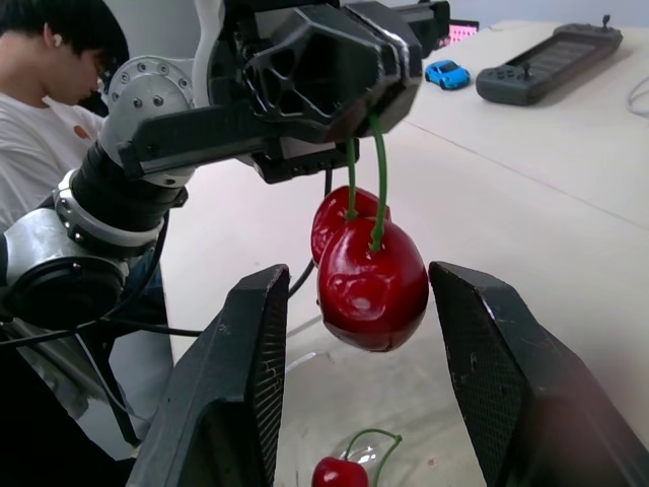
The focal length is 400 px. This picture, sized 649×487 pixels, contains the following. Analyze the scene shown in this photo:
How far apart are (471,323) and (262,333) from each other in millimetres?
40

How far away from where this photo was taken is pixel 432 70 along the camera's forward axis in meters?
0.636

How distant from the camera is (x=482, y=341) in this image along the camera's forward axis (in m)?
0.070

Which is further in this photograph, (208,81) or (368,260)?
(208,81)

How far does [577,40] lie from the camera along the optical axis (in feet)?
1.778

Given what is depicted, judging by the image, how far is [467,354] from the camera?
79 millimetres

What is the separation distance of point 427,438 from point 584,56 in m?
0.527

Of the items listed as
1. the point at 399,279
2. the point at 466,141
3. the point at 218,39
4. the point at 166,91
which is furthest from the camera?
the point at 466,141

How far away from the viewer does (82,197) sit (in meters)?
0.238

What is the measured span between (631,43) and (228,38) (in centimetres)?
65.5

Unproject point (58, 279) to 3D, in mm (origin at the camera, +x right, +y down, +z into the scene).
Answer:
(-160, 21, 236)

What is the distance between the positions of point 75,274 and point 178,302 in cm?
18.5

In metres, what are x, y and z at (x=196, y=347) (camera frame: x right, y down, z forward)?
(-0.022, 0.017, 0.067)

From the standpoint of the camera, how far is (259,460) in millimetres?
62

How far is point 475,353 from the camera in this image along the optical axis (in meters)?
0.074

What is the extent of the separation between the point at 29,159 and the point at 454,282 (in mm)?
960

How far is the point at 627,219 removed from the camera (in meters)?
0.324

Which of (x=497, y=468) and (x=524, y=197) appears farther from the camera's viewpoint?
(x=524, y=197)

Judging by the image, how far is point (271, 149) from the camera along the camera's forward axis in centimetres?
15.2

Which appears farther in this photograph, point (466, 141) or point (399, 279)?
point (466, 141)

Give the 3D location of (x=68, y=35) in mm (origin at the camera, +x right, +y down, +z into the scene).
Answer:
(-566, -457, 869)

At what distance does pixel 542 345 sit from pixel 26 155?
98.6 cm

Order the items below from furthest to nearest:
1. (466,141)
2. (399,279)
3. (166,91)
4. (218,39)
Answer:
1. (466,141)
2. (166,91)
3. (218,39)
4. (399,279)
